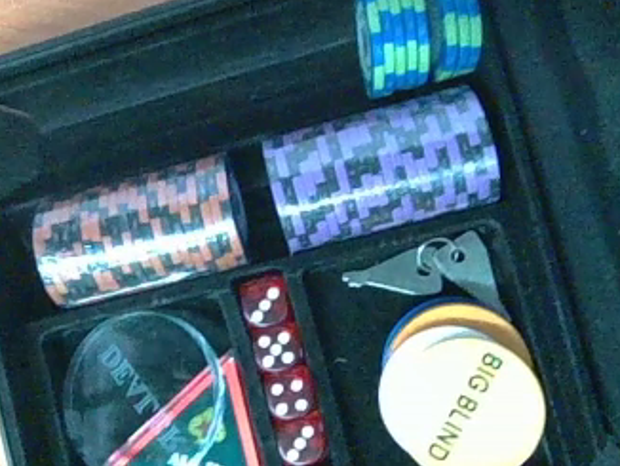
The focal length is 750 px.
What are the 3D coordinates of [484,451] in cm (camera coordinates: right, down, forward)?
(5.6, 7.1, 25.2)

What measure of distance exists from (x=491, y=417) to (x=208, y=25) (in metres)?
0.165

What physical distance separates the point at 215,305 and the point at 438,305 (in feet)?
0.256

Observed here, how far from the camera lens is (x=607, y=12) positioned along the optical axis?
222 mm

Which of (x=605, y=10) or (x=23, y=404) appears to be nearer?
(x=605, y=10)

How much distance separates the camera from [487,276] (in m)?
0.270

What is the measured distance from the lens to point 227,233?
240mm

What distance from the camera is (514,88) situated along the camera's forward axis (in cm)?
24.1

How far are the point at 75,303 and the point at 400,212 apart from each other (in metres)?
0.116

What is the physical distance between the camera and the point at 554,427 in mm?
255

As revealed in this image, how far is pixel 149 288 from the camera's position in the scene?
0.258 metres

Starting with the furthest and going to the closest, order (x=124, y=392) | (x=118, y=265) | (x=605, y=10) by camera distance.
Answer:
(x=124, y=392) → (x=118, y=265) → (x=605, y=10)

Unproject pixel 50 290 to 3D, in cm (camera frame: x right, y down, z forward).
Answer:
(-8.8, 1.9, 24.6)

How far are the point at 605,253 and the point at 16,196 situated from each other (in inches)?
8.03

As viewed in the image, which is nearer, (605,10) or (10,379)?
(605,10)

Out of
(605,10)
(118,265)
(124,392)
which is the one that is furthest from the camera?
(124,392)

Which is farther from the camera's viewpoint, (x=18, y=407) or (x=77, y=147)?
(x=77, y=147)

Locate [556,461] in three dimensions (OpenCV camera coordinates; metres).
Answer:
(0.080, 0.075, 0.259)

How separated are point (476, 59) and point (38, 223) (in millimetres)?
154

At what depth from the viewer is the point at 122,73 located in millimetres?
273

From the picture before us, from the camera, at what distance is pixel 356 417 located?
272mm

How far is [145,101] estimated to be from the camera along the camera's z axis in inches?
10.97

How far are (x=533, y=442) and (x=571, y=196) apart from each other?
80 mm
